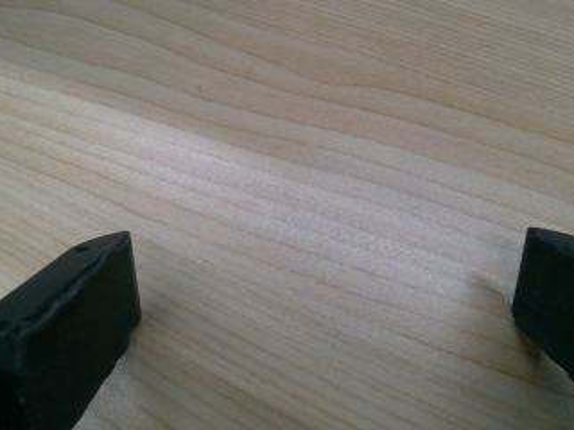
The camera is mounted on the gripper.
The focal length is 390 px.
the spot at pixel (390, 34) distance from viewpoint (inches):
5.9
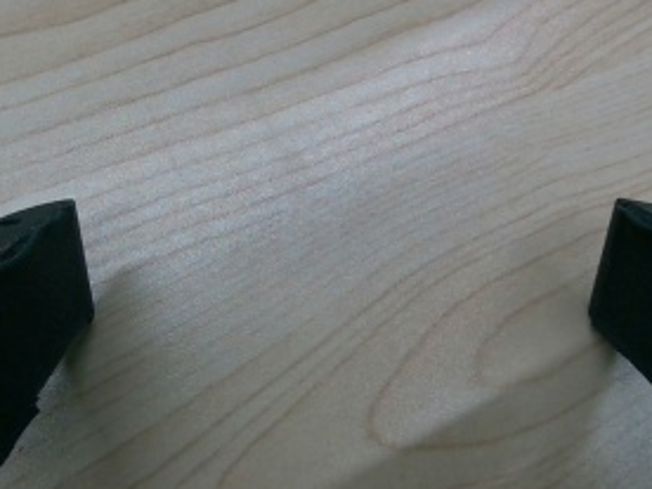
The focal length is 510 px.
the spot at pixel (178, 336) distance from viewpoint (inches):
4.3
